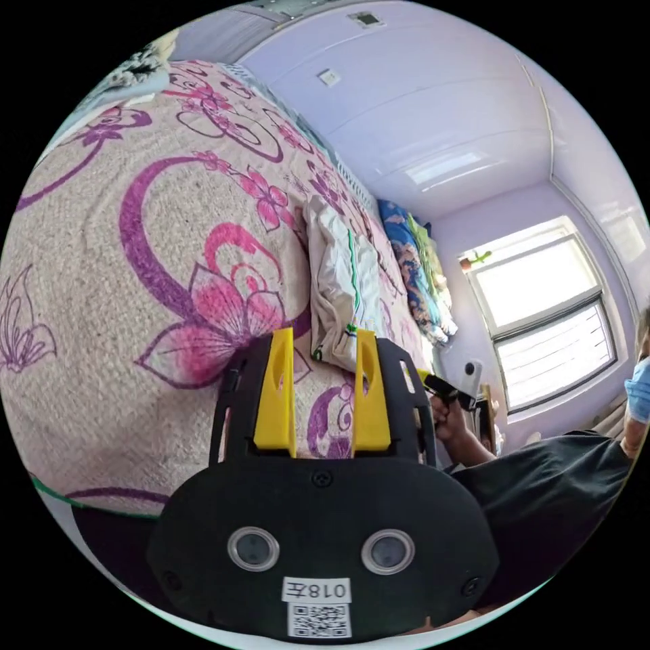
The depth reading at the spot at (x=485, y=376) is 1108 millimeters.
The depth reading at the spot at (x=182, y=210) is 112 millimeters.
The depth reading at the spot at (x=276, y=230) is 226 millimeters.
